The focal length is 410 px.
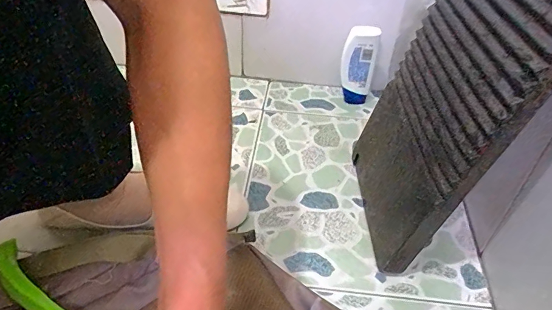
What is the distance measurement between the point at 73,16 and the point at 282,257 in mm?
312

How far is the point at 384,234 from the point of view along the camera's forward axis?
0.46 m

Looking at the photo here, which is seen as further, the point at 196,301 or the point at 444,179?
the point at 444,179

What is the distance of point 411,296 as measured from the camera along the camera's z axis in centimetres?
43.5

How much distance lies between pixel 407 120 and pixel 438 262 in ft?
0.54

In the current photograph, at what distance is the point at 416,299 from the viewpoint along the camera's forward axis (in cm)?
43.3

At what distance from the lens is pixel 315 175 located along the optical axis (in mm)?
560

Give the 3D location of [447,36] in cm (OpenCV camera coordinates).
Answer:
(16.1, -11.2, 39.1)

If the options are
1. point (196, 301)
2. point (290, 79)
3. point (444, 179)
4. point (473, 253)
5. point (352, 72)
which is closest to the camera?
point (196, 301)

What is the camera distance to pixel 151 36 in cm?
24.0

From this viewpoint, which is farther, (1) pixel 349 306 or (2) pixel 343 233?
(2) pixel 343 233

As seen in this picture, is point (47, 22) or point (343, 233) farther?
point (343, 233)

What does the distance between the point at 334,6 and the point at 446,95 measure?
35.6 centimetres

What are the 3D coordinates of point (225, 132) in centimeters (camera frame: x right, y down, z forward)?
(-3.1, -1.4, 25.7)

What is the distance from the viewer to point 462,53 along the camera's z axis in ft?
1.18

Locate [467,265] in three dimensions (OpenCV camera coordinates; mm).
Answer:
(213, 124, 462)

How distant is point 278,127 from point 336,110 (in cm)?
10.6

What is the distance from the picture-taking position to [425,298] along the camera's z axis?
0.43 m

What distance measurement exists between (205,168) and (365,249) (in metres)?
0.29

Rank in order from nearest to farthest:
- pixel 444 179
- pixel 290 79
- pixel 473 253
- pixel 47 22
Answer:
pixel 47 22 → pixel 444 179 → pixel 473 253 → pixel 290 79

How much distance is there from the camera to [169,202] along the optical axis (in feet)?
0.78

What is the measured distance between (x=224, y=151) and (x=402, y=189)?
24.9cm

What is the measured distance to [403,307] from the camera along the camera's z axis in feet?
1.40
